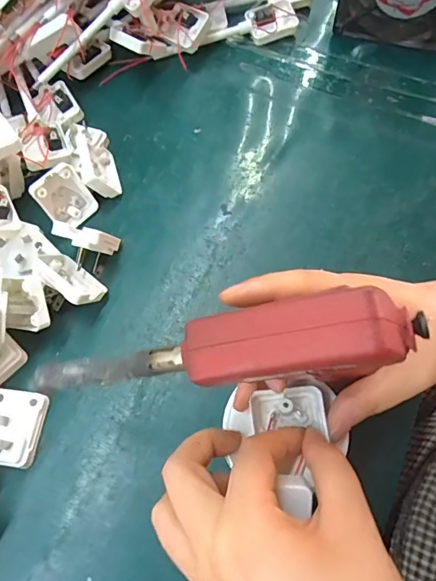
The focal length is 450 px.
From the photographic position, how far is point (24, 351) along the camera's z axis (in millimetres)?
332

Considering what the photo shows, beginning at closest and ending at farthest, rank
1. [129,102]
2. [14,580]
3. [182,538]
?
[182,538] → [14,580] → [129,102]

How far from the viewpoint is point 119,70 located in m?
0.44

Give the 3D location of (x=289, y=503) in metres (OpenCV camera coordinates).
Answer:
(0.032, 0.095, 0.207)

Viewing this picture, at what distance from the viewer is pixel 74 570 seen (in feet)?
0.92

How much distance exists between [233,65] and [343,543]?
0.42m

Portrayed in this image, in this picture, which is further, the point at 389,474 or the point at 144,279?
the point at 389,474

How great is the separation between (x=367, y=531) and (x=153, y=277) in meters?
0.23

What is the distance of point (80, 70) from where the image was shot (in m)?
0.43

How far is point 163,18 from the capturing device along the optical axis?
1.442ft

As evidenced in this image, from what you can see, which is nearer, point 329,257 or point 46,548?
point 46,548

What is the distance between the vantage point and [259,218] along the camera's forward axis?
1.234 feet

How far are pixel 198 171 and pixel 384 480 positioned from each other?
35.7 cm

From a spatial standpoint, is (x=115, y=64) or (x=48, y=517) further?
(x=115, y=64)

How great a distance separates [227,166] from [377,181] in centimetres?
13.0

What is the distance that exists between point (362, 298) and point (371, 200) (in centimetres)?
23.7

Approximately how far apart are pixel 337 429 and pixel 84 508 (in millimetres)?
173

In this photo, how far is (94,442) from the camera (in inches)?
12.25

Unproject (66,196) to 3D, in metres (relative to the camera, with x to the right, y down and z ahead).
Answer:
(-0.123, -0.077, 0.366)

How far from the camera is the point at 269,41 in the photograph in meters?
0.45

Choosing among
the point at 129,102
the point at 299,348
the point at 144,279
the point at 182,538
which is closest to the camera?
the point at 299,348

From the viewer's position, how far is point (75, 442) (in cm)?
31.2

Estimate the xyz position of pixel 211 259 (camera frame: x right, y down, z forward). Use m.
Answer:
(-0.005, -0.025, 0.363)
